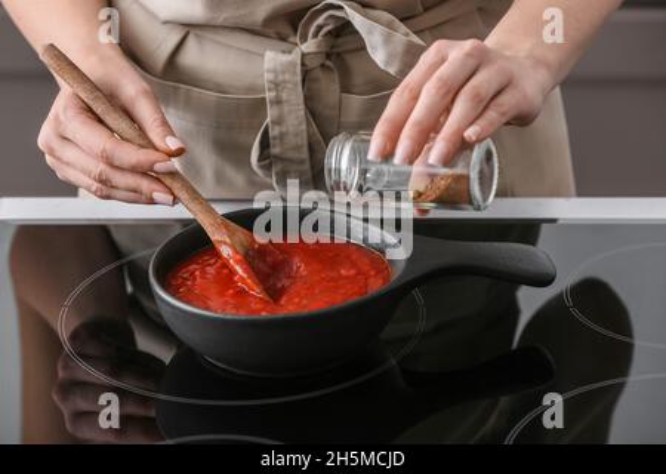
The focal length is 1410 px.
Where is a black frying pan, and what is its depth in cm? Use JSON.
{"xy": [339, 320], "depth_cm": 78.5}
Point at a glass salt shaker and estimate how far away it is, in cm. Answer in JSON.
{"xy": [415, 177], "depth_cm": 92.7}
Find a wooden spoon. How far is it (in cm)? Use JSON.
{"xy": [178, 184], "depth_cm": 90.7}
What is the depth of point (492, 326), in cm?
87.7
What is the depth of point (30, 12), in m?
1.092
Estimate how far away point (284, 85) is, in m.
1.035
